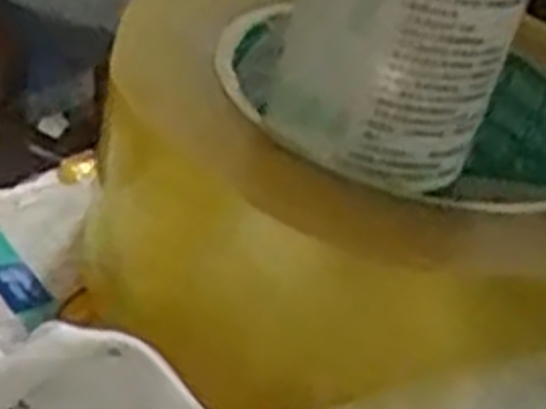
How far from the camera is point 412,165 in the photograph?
0.227 metres

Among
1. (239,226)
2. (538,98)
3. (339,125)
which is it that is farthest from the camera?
(538,98)

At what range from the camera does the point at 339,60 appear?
228 mm

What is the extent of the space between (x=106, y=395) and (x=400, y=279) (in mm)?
49

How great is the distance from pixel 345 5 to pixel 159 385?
0.076 metres

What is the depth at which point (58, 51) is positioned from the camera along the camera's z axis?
1.484 meters

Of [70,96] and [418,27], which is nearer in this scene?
[418,27]

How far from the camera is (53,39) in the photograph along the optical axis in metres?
1.487

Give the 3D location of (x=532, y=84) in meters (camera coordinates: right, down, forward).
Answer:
(0.055, -0.025, 0.269)

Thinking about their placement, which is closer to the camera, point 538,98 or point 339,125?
point 339,125

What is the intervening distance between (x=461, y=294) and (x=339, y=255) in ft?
0.071

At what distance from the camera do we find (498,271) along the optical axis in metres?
0.208

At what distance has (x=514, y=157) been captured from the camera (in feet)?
0.934

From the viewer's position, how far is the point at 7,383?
0.626 feet

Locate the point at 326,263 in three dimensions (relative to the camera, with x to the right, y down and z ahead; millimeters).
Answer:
(9, 10, 205)

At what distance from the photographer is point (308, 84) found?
0.241m

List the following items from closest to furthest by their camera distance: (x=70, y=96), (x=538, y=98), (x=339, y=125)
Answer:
1. (x=339, y=125)
2. (x=538, y=98)
3. (x=70, y=96)

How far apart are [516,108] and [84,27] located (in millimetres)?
1233

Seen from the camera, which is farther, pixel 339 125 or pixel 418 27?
pixel 339 125

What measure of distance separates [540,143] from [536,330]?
0.074m

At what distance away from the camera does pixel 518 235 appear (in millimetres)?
216

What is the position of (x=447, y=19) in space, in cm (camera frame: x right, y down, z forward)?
(2.9, -3.1, 21.0)

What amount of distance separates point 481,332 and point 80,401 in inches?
2.66
